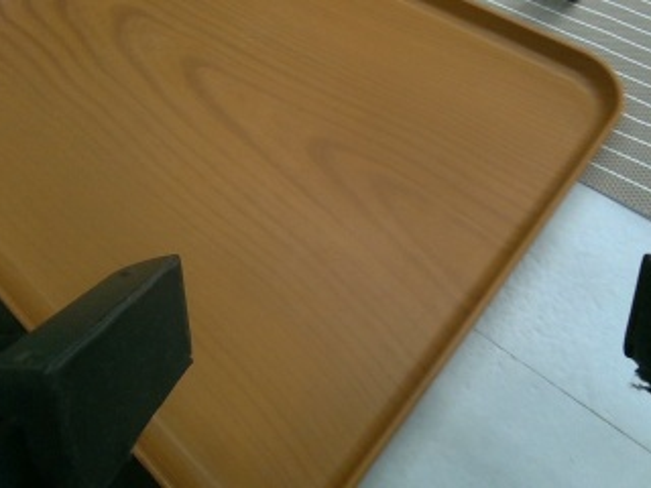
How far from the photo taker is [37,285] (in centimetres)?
20.6

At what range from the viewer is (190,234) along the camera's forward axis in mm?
208

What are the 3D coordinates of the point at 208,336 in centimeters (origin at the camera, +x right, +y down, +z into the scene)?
(-4.7, 3.8, 18.4)

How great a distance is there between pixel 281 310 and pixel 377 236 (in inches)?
2.04

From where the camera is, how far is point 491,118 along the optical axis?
21.4 cm

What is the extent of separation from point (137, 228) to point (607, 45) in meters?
0.264

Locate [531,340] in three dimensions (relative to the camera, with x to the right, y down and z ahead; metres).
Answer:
(0.083, 0.039, 0.169)

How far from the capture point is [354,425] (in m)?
0.161

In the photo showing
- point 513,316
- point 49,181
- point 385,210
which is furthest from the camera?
point 49,181

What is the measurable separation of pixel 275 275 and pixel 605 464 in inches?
5.66

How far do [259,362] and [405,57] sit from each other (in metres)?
0.176

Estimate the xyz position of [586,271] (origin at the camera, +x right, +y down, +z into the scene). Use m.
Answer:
(0.111, 0.012, 0.179)

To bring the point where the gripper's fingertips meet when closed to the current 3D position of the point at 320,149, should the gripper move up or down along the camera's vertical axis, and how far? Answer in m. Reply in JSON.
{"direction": "up", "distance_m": 0.053}

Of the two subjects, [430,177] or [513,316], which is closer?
[513,316]

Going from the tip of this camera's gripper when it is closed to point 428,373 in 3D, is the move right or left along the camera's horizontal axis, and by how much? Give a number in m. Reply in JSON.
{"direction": "right", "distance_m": 0.018}

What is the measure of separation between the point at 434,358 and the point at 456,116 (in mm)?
123

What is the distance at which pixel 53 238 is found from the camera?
8.52 inches

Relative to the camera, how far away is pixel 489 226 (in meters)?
0.189

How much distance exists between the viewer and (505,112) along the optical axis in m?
0.215

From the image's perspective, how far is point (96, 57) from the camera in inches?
10.67

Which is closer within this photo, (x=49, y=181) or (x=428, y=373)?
(x=428, y=373)

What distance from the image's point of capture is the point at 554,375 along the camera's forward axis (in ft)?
0.534

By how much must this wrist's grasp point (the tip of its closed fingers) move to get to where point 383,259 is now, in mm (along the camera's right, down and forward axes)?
(6, 0, 78)

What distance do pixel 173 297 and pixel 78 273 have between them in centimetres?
14.4

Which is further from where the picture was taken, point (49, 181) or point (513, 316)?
point (49, 181)

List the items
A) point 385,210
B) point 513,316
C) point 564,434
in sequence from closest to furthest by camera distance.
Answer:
1. point 564,434
2. point 513,316
3. point 385,210

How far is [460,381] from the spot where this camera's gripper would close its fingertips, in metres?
0.080
